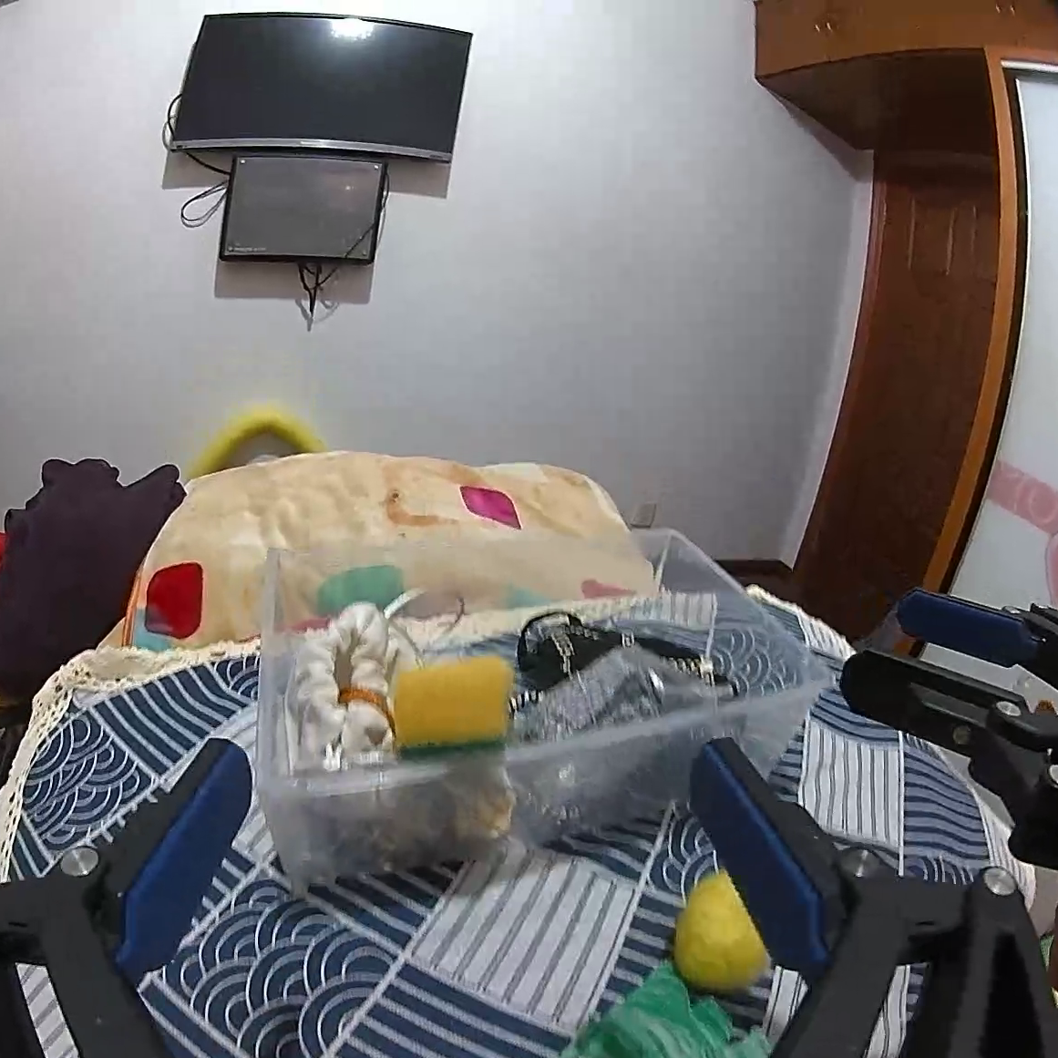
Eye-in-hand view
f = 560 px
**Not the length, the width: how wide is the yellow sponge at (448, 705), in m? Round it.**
0.04 metres

